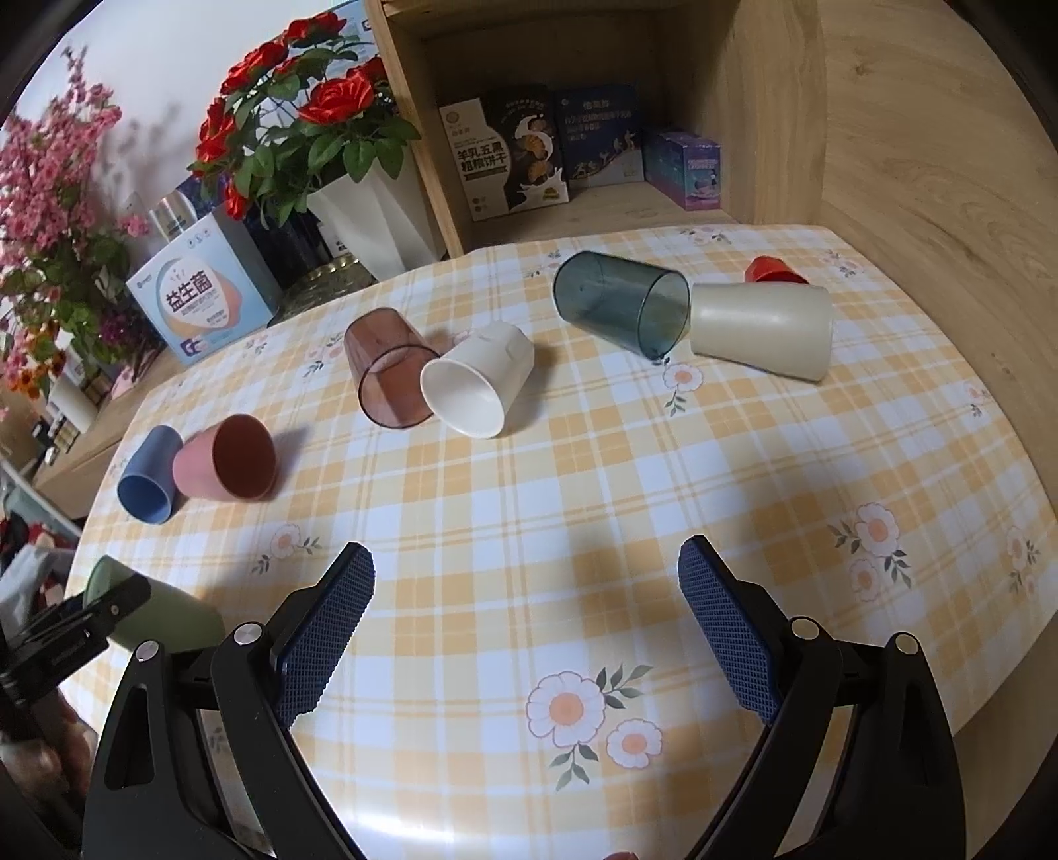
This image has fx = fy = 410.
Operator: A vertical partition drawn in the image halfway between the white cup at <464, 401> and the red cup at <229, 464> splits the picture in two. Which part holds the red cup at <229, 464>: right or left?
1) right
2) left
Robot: 2
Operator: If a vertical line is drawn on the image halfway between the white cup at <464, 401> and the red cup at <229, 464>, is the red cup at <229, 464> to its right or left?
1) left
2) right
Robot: 1
